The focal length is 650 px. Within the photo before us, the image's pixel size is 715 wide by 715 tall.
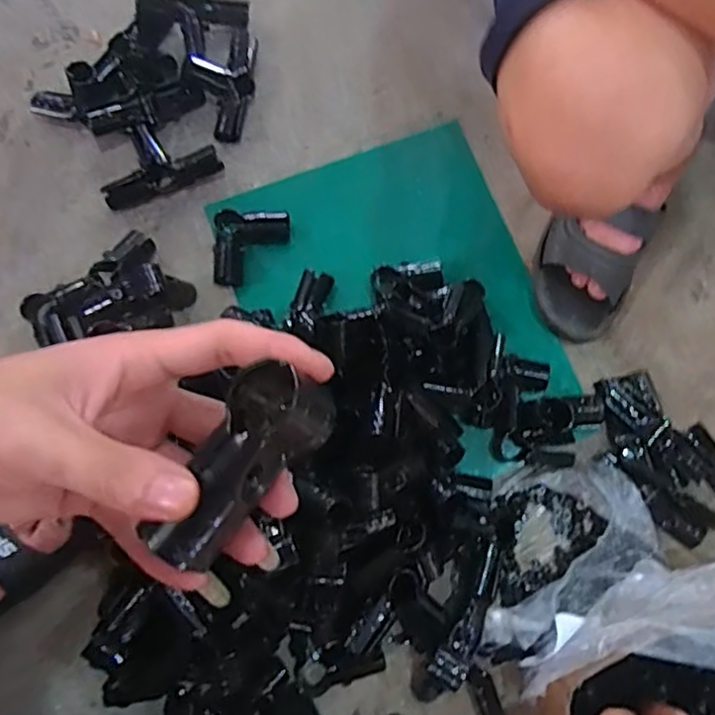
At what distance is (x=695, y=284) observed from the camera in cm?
70.9

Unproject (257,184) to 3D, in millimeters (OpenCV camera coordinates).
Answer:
(-113, -204, 763)

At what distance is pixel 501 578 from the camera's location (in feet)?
2.157

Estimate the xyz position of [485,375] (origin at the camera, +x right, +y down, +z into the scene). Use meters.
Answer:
(0.131, 0.017, 0.643)

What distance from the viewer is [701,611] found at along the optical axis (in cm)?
55.7

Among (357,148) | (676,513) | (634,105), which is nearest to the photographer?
(634,105)

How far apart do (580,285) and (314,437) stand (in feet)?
1.719

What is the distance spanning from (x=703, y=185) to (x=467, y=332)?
0.363 metres

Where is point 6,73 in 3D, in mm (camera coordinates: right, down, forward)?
(-416, -344, 812)

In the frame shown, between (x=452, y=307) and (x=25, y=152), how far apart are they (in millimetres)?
532

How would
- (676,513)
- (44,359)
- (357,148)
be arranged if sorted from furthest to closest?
(357,148) > (676,513) > (44,359)

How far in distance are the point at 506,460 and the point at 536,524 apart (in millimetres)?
73

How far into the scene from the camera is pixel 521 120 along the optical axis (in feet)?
1.128

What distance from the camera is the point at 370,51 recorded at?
0.782m

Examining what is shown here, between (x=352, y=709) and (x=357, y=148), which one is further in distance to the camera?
(x=357, y=148)

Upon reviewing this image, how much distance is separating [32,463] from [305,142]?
0.605 m

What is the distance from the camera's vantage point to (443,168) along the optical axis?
75.6 centimetres

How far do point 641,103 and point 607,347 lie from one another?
0.429 metres

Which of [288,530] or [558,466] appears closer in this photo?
[288,530]

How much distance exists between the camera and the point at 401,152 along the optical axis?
0.763 meters

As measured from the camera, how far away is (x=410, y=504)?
0.600 meters

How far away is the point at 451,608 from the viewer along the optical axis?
0.656 meters

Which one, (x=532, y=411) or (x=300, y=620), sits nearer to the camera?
(x=300, y=620)
